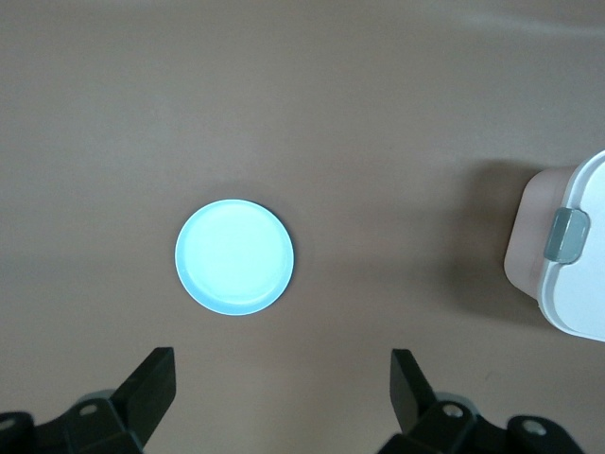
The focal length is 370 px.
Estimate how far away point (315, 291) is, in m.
0.602
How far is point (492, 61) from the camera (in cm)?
55.0
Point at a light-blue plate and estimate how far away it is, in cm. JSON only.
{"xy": [233, 253], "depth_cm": 58.9}
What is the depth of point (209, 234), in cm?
58.4
